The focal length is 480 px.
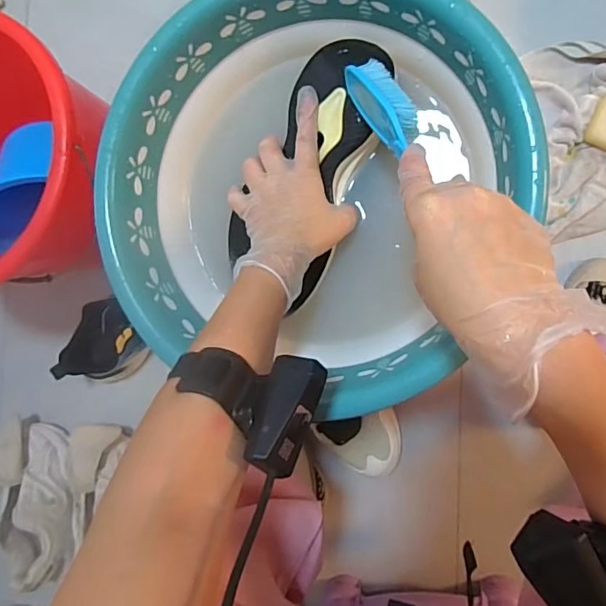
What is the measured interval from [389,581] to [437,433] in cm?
23.7

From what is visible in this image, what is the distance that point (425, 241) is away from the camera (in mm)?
250

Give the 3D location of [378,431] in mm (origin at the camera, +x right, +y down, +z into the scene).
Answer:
(114, 177, 708)

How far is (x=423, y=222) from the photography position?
249 millimetres

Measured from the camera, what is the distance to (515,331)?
222 millimetres

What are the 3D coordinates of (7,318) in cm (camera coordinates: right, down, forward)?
(-49.7, 1.6, 88.2)

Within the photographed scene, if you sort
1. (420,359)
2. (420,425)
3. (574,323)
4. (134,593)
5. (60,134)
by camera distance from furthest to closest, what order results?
(420,425) → (60,134) → (420,359) → (134,593) → (574,323)

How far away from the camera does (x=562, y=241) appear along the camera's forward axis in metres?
0.669

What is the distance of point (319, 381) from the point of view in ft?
1.062

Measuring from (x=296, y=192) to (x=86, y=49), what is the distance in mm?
633

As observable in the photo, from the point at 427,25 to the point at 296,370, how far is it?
0.295m

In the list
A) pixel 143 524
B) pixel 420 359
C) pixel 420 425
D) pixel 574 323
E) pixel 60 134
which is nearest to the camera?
pixel 574 323

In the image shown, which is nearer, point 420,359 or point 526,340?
point 526,340

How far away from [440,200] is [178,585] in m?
0.226

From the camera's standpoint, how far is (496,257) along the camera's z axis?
0.760 feet

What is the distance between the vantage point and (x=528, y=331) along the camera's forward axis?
0.721 feet

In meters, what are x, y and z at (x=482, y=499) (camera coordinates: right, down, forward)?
(0.267, 0.280, 0.720)

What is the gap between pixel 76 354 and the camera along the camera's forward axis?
2.561 ft

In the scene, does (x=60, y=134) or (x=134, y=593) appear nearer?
(x=134, y=593)

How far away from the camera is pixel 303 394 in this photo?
0.313 metres

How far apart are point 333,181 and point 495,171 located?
149 millimetres

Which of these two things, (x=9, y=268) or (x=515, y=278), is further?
(x=9, y=268)

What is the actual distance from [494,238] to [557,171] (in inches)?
20.28
